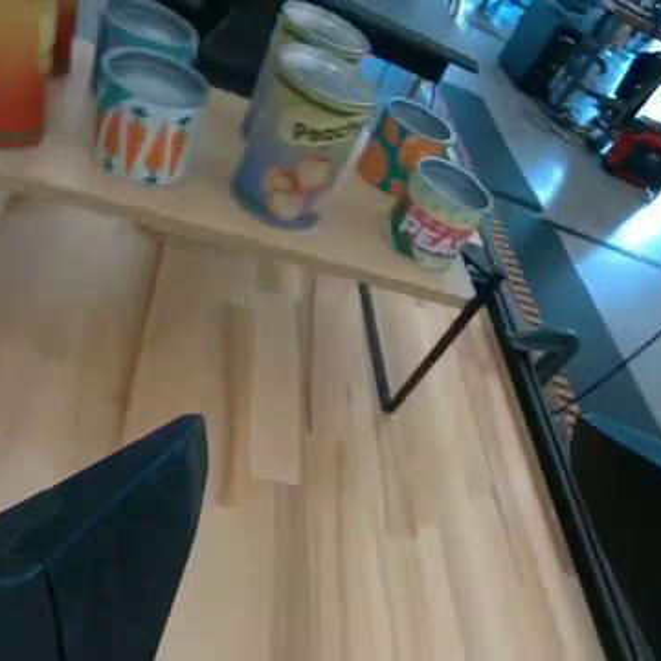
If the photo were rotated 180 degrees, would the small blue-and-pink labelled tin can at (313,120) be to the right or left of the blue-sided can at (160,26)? left
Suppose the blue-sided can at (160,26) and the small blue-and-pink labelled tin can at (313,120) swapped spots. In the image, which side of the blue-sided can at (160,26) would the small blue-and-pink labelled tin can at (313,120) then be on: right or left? left
